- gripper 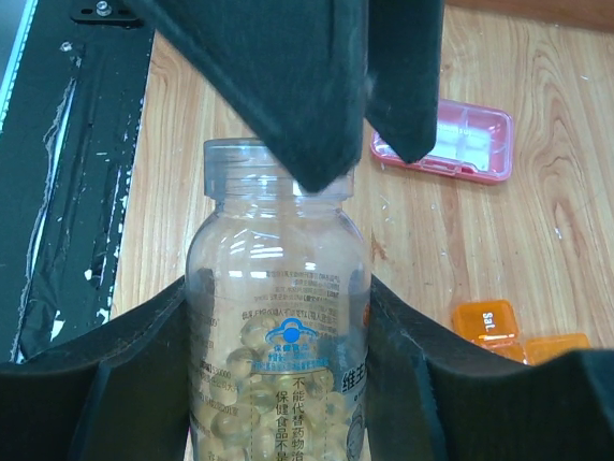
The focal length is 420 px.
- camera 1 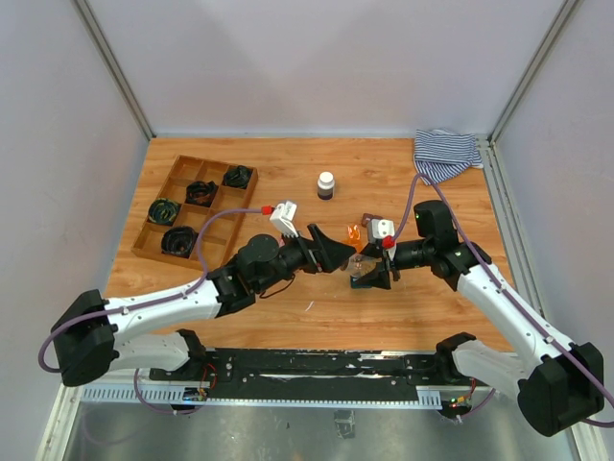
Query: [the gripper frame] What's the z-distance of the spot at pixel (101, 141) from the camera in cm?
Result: 35.4
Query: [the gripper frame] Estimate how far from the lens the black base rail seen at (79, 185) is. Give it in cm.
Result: 34.0
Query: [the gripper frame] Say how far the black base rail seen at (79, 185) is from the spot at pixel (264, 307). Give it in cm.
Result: 31.0
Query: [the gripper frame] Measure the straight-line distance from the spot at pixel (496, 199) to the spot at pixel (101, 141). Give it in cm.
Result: 33.9
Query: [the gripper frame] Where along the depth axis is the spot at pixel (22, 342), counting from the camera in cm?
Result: 29.6
